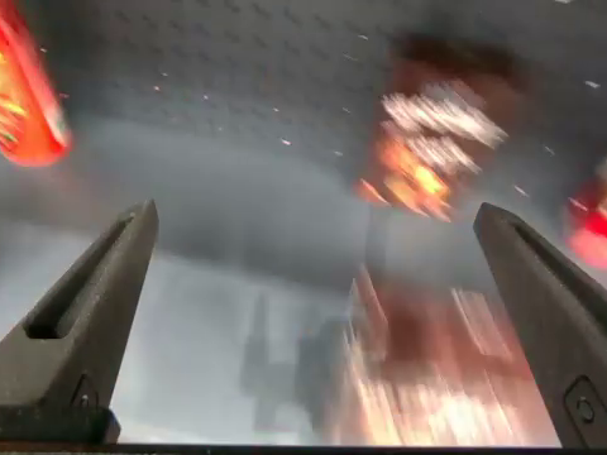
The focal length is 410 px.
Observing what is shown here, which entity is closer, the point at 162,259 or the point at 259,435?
the point at 259,435

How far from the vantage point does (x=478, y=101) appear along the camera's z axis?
1.234 feet

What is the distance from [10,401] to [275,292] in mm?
304

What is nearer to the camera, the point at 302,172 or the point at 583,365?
the point at 583,365

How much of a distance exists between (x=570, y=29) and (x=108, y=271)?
0.404 m

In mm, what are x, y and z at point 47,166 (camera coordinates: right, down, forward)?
(-268, -64, 427)

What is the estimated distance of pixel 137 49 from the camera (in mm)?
420

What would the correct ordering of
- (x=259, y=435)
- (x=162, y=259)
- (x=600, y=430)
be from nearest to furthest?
(x=600, y=430)
(x=259, y=435)
(x=162, y=259)

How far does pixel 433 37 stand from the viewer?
0.369 m

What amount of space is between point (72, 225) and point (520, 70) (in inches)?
17.05

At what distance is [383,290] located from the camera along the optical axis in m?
0.372

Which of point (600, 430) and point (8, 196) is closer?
point (600, 430)

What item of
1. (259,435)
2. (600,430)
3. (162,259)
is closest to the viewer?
(600,430)

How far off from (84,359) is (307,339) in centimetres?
27.5

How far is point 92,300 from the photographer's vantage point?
0.270 feet

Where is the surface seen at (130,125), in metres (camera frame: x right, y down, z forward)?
(-0.200, -0.117, 0.474)

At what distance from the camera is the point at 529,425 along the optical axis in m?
0.305

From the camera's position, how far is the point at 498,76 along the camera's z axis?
380 mm

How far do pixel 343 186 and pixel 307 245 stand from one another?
0.085m

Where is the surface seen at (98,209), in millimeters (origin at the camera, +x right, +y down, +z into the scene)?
(-201, -18, 401)

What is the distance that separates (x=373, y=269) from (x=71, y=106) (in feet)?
1.287

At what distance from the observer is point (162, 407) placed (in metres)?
0.297

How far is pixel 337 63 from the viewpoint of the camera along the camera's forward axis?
1.318 ft
